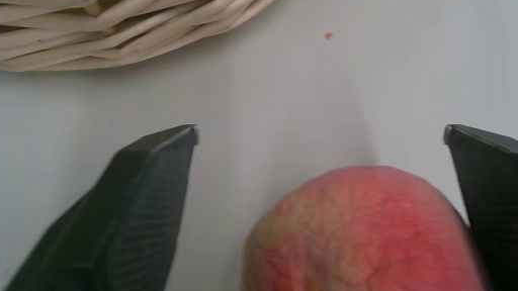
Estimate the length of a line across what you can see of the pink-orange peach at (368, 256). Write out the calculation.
True size ≈ 4.5 cm
Edge pixels: (244, 256), (475, 256)
Size in the image = 475 - 244 = 231 px
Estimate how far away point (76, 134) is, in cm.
13.7
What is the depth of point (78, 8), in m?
0.114
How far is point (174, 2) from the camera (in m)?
0.122
